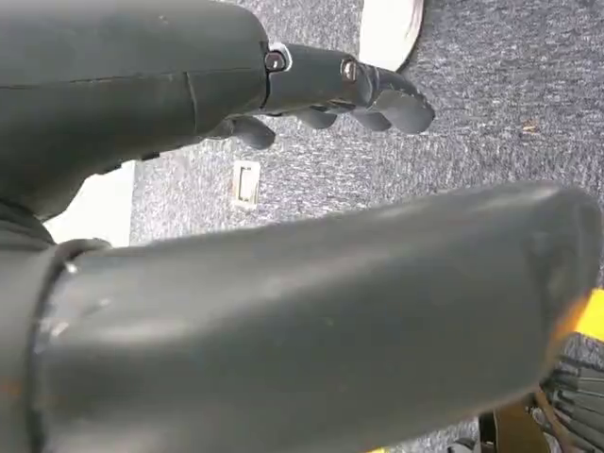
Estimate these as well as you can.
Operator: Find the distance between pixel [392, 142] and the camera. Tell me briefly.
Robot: Relative to the camera, pixel [392, 142] sits at a depth of 48.7 cm.
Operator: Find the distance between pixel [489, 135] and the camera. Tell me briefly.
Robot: Relative to the camera, pixel [489, 135] sits at a depth of 41.1 cm.
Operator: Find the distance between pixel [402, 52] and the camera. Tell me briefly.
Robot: Relative to the camera, pixel [402, 52] sits at a depth of 47.5 cm.
